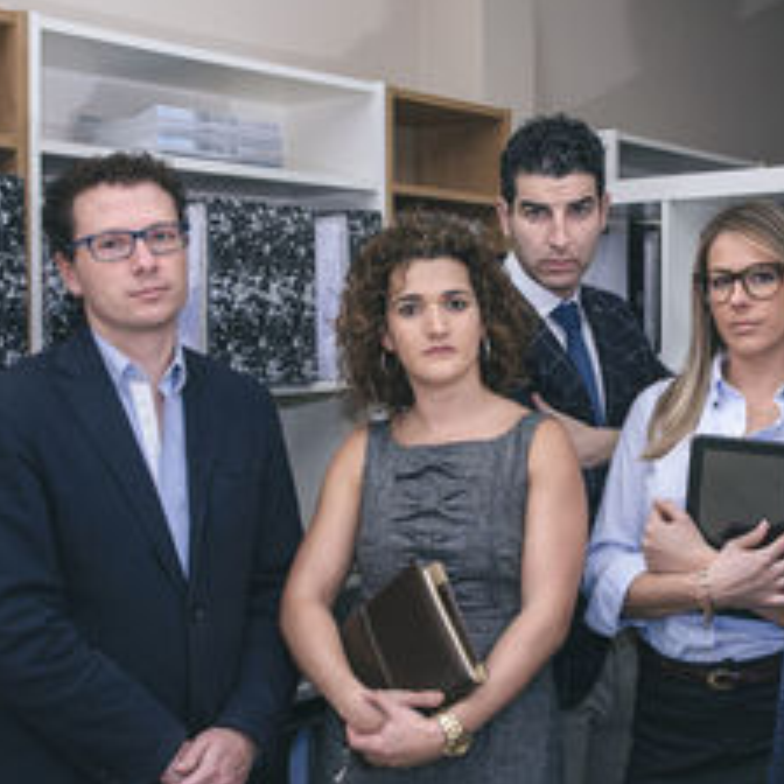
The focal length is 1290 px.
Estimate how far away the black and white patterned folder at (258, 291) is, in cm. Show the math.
Edge pixels: (267, 201), (271, 387)
Real size ≈ 39.0 cm
Size in the image = √((271 - 267)² + (387 - 201)²) = 186 px
Distance = focal length · real size / size in the image = 1290 · 39.0 / 186 = 270.5 cm
